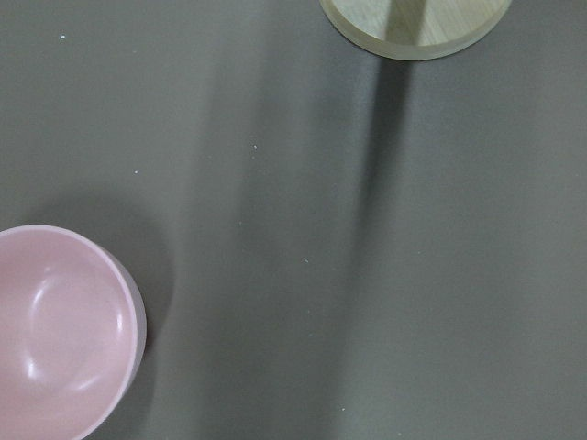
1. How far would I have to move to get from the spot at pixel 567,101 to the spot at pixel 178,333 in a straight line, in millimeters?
322
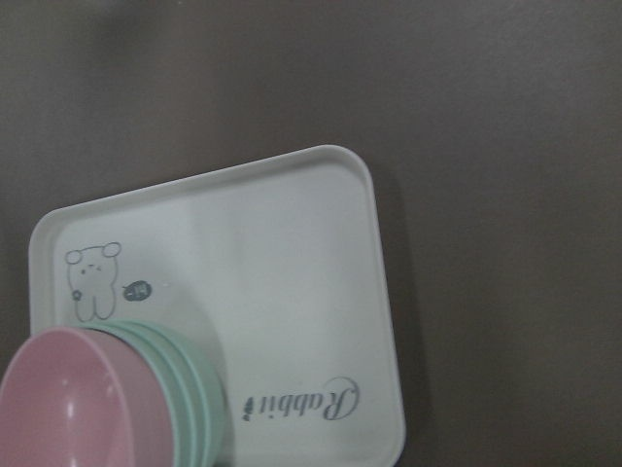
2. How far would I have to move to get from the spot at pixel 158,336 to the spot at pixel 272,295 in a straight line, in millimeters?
81
